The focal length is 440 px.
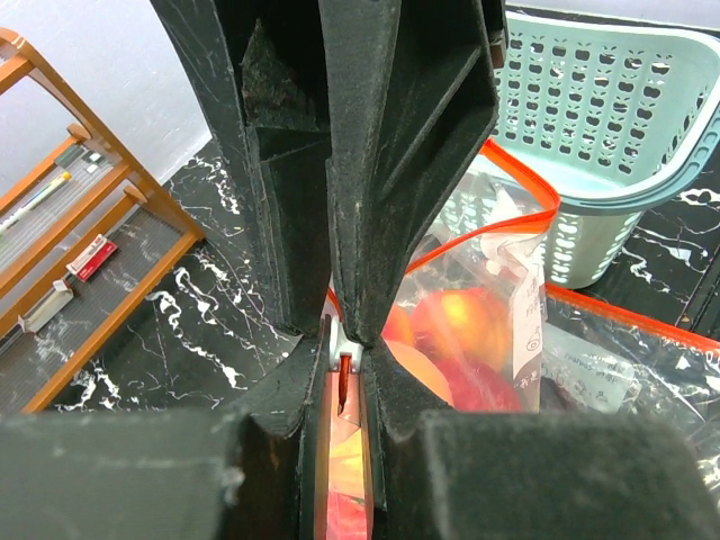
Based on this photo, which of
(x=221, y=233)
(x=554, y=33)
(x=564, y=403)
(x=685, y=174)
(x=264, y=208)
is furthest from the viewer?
(x=221, y=233)

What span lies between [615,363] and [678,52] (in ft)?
0.86

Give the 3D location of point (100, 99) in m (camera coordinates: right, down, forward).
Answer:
(-0.360, -0.249, 0.625)

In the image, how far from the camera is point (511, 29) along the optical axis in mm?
434

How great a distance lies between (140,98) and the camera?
0.66m

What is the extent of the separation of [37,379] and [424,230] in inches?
25.40

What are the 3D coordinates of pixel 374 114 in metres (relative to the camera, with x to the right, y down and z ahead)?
(0.004, -0.031, 0.087)

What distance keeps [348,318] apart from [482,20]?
7.8 centimetres

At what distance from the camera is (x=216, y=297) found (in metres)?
0.56

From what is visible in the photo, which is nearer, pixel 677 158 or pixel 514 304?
pixel 514 304

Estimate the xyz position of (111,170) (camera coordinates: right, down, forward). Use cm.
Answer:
(-27.0, -11.6, 49.3)

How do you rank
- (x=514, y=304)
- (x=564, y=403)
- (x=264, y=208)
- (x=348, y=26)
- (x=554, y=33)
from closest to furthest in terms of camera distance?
(x=348, y=26), (x=264, y=208), (x=514, y=304), (x=564, y=403), (x=554, y=33)

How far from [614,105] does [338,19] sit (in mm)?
446

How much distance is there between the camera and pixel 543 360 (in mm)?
407

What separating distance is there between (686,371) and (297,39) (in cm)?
39.5

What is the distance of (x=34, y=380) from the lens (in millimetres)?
572

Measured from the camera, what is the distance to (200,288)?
57.9cm

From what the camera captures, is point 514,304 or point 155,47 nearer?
point 514,304

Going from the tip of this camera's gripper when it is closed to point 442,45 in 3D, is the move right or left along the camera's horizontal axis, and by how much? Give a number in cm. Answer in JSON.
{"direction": "right", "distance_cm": 2.4}

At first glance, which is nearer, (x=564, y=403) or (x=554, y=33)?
(x=564, y=403)

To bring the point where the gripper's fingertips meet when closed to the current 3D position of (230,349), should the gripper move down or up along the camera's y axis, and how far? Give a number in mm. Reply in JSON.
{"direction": "down", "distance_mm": 70}

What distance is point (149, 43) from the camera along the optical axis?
0.64m

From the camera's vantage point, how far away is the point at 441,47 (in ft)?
0.36

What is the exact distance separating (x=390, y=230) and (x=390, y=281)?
1.3 centimetres

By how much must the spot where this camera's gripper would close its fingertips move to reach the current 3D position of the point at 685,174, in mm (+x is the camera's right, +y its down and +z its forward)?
(221, -84, 137)

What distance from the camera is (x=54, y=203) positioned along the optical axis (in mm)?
500

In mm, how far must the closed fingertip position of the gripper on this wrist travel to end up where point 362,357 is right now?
39
